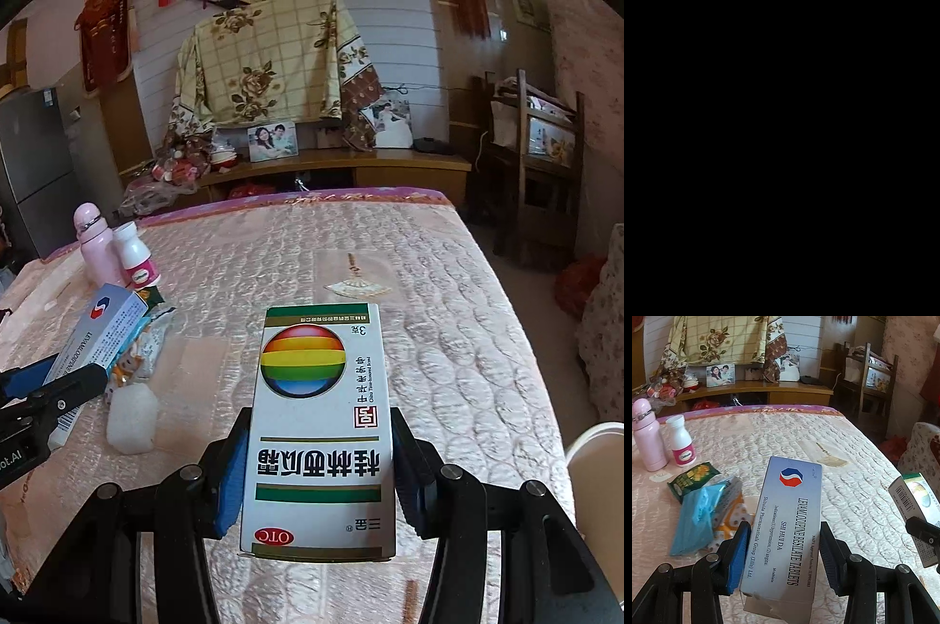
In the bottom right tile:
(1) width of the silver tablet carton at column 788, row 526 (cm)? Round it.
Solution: Approximately 4 centimetres.
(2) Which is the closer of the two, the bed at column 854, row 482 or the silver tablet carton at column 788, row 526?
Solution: Looks like the silver tablet carton.
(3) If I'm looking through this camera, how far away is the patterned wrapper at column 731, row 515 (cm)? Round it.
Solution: That's 19 centimetres.
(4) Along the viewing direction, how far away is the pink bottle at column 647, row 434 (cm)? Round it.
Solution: Its depth is about 25 centimetres.
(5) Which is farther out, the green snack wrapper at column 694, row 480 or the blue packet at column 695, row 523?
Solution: The green snack wrapper sits farther back.
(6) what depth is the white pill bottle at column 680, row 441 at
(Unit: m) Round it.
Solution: About 0.28 metres.
